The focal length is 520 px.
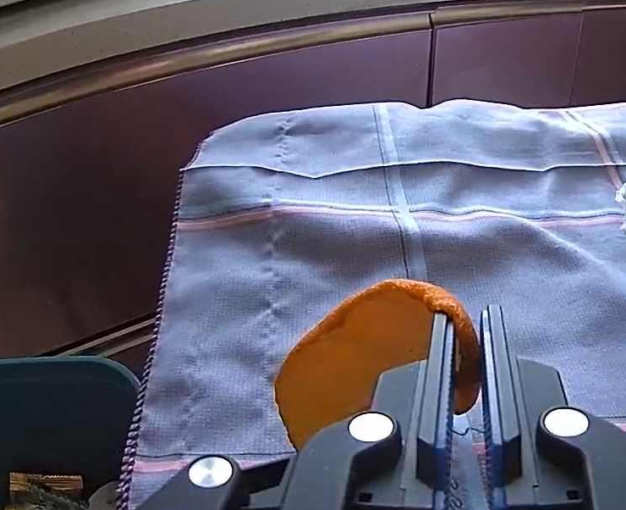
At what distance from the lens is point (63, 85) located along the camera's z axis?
45.8 centimetres

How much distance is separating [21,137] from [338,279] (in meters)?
0.392

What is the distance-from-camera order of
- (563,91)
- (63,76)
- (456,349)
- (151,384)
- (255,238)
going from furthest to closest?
1. (563,91)
2. (63,76)
3. (255,238)
4. (151,384)
5. (456,349)

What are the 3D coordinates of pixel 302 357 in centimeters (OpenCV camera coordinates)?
(-0.4, 3.1, 15.6)

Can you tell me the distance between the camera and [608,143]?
1.122ft

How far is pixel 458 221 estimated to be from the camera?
0.285 meters

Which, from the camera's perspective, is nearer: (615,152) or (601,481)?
(601,481)

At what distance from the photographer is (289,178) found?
12.72 inches

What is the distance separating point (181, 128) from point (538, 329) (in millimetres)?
435

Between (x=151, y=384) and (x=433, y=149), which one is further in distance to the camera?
(x=433, y=149)

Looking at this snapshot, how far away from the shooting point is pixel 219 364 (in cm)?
22.6

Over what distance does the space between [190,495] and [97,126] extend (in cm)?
49.7

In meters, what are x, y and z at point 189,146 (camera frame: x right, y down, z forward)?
(-0.140, -0.114, 0.559)

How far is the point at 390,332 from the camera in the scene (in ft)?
0.442

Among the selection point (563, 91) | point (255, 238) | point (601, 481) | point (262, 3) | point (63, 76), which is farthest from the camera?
point (563, 91)

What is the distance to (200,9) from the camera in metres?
0.481

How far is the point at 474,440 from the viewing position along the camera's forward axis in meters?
0.182

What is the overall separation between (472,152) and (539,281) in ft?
0.406

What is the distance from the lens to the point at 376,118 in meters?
0.374

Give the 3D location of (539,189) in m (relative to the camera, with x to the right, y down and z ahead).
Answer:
(0.147, -0.042, 0.317)

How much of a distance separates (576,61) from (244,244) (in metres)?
0.774

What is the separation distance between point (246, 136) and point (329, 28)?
0.255 m

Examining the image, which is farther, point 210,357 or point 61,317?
point 61,317
